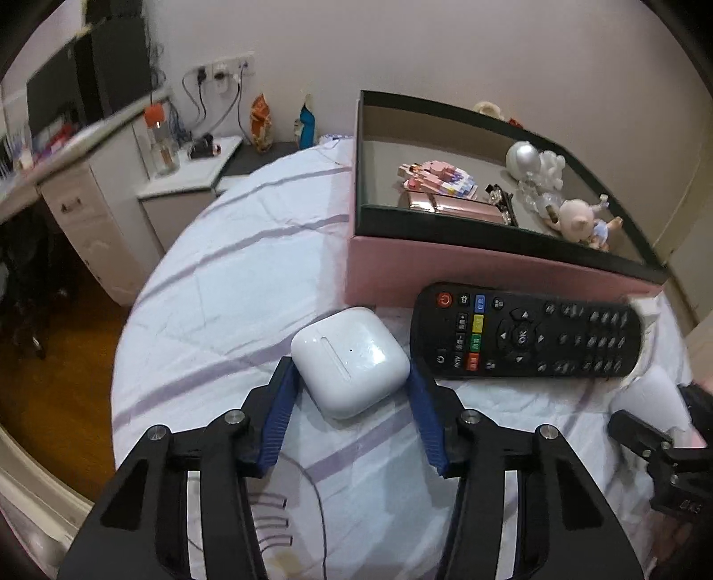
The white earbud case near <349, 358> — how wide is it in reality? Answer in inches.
My estimate is 1.6 in.

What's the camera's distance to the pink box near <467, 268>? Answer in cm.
Looks like 11.7 cm.

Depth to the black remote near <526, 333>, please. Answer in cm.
Approximately 10.8 cm.

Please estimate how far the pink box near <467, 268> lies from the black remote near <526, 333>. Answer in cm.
My estimate is 4.2 cm.

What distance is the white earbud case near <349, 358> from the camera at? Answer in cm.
Around 10.5 cm.

